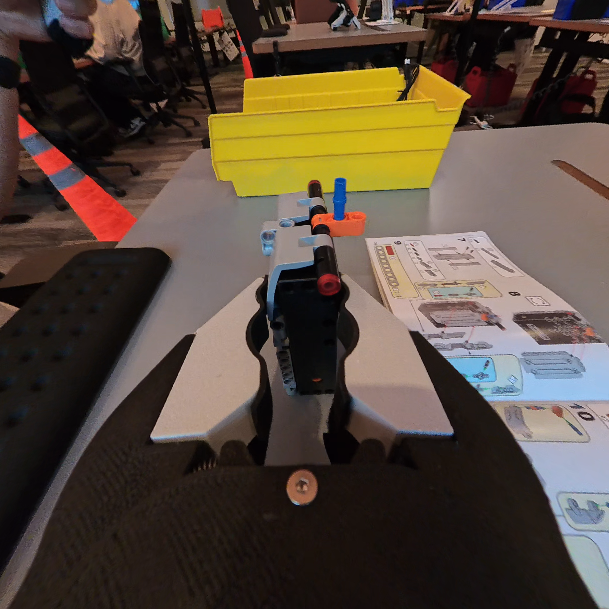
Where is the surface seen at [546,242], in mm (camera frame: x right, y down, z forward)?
(243, -64, 267)

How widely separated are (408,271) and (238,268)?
0.543ft

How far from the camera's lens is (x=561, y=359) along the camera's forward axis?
0.17m

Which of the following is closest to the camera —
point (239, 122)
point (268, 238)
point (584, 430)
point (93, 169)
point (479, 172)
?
point (268, 238)

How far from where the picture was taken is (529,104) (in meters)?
2.31

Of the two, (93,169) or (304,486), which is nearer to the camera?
(304,486)

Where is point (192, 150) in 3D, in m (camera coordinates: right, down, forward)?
(-1.094, -1.505, 2.587)

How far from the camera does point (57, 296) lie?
232 millimetres

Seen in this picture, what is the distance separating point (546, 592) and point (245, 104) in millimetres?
576

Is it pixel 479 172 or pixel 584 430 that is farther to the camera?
pixel 479 172

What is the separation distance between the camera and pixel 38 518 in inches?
5.77

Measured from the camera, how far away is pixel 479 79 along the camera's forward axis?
273.1cm

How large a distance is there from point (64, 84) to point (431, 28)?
4.98 m

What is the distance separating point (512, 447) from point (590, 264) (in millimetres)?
288

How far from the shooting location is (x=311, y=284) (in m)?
0.10

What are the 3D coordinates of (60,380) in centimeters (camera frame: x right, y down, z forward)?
(-16.1, 4.9, 17.8)

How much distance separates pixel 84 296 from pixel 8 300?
34.6 centimetres

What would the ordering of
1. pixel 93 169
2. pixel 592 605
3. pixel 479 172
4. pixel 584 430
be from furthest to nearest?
pixel 93 169 > pixel 479 172 > pixel 584 430 > pixel 592 605

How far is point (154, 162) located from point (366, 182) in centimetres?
278.9

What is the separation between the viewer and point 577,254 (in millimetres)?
252

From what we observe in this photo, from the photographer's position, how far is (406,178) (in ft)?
1.13

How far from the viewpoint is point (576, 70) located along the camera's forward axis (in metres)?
2.20

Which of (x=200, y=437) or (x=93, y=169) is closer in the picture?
(x=200, y=437)
